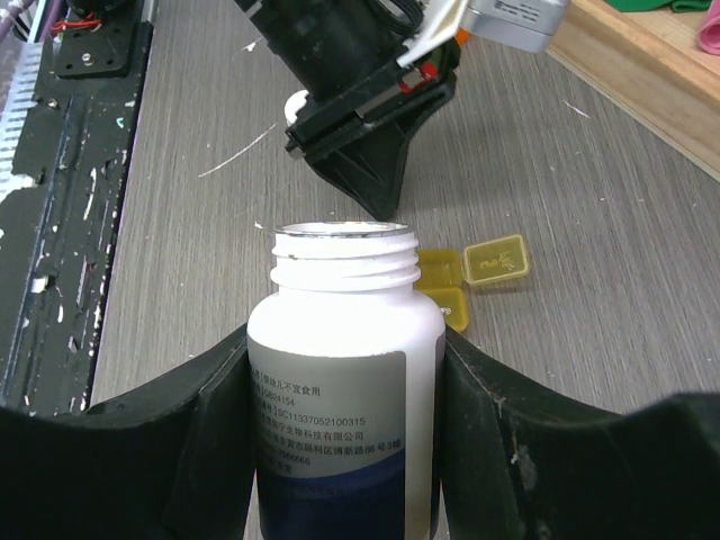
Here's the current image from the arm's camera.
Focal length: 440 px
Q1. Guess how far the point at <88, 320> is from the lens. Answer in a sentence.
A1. Measured from the camera, the point at <88, 320> is 32.5 cm away.

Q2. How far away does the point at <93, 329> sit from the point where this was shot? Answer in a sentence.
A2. Along the camera's viewing axis, the point at <93, 329> is 32.2 cm out.

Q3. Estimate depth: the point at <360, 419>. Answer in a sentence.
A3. The distance from the camera to the point at <360, 419> comes out to 9.3 cm.

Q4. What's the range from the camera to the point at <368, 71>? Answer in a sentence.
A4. From where the picture was taken, the point at <368, 71> is about 22.4 cm away.

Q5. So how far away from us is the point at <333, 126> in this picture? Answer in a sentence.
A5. The distance from the camera to the point at <333, 126> comes out to 25.1 cm.

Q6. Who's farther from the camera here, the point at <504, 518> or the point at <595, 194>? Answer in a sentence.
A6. Looking at the point at <504, 518> and the point at <595, 194>, the one further back is the point at <595, 194>.

